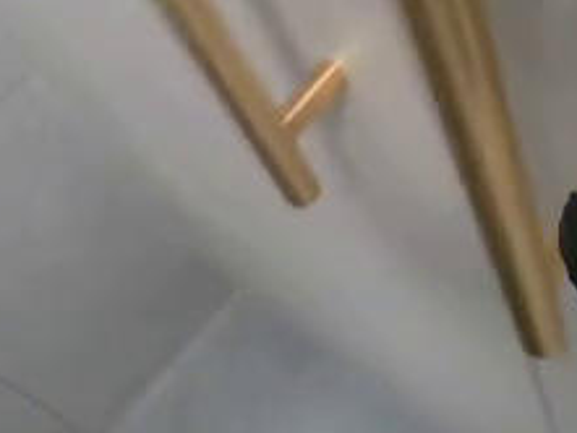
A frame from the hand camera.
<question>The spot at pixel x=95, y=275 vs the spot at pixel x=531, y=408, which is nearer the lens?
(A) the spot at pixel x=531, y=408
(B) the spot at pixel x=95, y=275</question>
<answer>(A) the spot at pixel x=531, y=408</answer>
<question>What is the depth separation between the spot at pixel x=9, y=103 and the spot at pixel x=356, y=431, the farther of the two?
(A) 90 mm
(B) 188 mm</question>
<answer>(B) 188 mm</answer>
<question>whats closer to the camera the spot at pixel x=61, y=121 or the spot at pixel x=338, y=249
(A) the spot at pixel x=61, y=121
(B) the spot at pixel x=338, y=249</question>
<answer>(B) the spot at pixel x=338, y=249</answer>
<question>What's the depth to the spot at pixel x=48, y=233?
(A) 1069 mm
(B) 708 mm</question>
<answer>(B) 708 mm</answer>
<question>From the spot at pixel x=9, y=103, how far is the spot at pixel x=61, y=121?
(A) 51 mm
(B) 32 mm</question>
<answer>(A) 51 mm</answer>
